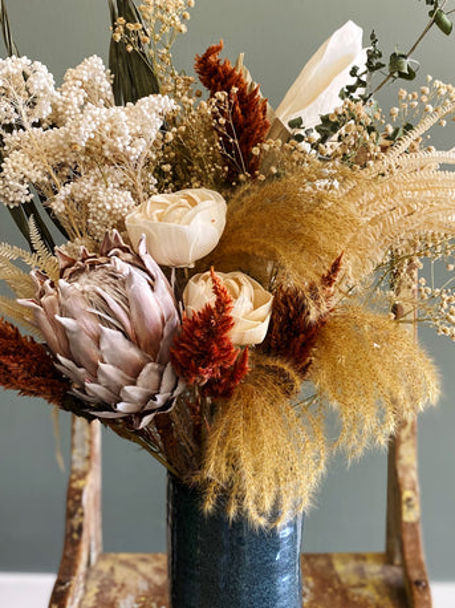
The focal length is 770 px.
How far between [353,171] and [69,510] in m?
0.57

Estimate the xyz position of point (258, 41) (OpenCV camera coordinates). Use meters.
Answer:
(0.05, -0.39, 1.14)

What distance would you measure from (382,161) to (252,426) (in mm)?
220

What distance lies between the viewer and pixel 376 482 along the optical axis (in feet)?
4.23

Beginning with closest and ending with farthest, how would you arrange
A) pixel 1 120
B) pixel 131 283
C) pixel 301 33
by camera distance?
pixel 131 283 → pixel 1 120 → pixel 301 33

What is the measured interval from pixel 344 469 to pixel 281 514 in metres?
0.68

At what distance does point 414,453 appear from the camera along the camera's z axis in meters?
0.94

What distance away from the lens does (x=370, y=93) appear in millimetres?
619

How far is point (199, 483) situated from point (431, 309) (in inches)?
9.4

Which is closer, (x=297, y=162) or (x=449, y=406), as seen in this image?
(x=297, y=162)

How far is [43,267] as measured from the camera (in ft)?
2.01

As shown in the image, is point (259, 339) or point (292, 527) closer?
point (259, 339)

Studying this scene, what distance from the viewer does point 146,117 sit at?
57 centimetres

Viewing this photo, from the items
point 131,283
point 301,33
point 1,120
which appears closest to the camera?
point 131,283

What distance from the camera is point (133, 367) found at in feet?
1.74

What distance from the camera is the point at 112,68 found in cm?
70

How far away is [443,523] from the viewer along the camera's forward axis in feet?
4.31

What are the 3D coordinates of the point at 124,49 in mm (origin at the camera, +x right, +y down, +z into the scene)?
(-93, -228, 686)

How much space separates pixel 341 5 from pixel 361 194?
2.18 ft

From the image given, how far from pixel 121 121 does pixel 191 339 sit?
0.18m

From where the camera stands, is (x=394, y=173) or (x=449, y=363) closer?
(x=394, y=173)

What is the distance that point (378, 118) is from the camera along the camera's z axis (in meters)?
0.61

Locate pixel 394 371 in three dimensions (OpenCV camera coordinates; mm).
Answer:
(128, 51, 585)
